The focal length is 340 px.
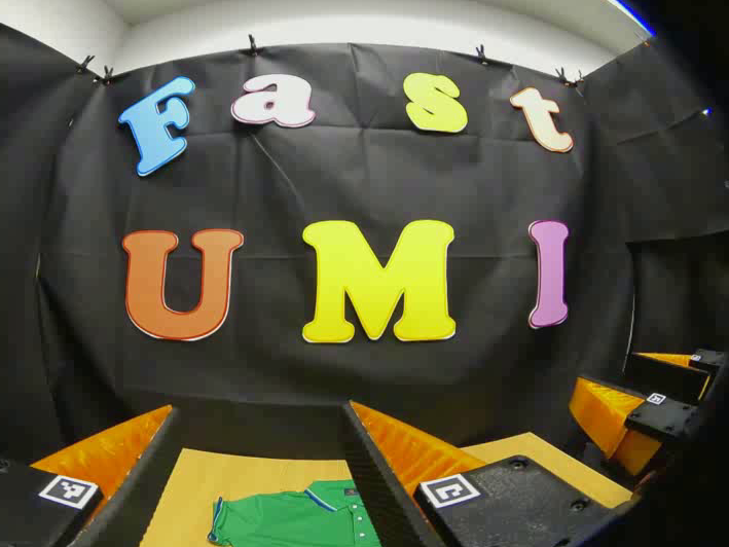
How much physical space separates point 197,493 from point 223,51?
4.619 feet

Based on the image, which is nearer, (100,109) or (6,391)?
(6,391)

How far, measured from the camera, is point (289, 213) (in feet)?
2.44

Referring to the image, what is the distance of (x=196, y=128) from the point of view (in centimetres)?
74.9

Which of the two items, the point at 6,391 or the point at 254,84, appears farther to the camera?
the point at 254,84

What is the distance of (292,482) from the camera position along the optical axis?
22.16 inches

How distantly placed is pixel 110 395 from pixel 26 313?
0.35 m

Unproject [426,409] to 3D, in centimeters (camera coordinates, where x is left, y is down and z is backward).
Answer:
(-16.9, 36.4, -72.9)

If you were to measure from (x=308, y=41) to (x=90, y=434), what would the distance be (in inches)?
62.98

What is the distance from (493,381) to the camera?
28.83 inches

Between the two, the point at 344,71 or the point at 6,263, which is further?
the point at 344,71

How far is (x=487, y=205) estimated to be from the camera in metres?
0.79

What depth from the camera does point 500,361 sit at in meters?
0.73

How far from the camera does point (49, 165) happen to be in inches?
22.05

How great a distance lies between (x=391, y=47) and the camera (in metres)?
0.86

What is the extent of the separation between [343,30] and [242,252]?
101.9 centimetres

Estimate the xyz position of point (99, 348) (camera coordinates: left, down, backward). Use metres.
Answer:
(0.658, 0.226, -0.616)
